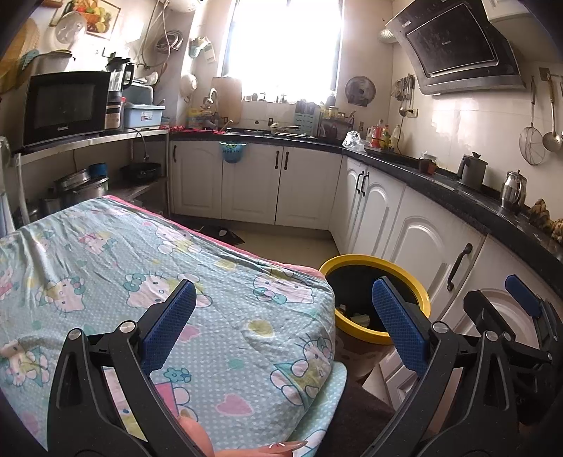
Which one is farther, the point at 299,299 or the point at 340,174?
the point at 340,174

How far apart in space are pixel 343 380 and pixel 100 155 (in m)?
1.676

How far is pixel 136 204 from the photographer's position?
3.559 ft

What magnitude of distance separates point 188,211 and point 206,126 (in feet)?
2.527

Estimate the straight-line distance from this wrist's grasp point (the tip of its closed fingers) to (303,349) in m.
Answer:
0.152

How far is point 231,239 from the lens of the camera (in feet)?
5.105

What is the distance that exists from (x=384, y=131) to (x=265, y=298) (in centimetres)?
168.9

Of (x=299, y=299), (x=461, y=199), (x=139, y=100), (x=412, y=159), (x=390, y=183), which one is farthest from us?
(x=139, y=100)

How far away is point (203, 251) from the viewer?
0.394m

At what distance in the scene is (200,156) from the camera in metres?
1.423

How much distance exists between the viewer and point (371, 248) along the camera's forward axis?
0.908 metres

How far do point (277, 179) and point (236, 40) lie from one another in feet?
5.192

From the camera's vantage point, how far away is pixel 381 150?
0.960m

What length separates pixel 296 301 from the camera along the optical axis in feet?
1.014

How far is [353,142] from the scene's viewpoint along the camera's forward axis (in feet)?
4.674

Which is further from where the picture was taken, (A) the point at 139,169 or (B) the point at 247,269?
(A) the point at 139,169

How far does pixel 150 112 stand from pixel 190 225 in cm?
89.9

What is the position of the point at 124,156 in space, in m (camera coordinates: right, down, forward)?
(-1.212, -0.520, 1.302)

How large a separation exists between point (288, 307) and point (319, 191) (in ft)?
4.309

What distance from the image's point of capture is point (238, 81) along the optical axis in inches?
65.65

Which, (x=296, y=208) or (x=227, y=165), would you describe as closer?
(x=227, y=165)

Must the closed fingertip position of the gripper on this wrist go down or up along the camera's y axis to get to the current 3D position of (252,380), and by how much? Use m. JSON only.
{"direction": "down", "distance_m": 0.129}

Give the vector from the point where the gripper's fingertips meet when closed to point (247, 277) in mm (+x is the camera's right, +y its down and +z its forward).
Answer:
(-55, 53, 215)

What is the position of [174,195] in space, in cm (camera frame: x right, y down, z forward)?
(-83.5, -21.7, 155.0)

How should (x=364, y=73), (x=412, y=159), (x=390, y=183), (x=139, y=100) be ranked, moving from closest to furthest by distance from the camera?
(x=390, y=183)
(x=412, y=159)
(x=139, y=100)
(x=364, y=73)

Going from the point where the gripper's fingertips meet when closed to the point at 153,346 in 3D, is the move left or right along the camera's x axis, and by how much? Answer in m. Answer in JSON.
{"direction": "left", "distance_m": 0.046}

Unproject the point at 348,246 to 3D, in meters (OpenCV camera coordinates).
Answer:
(0.389, 0.133, 1.214)
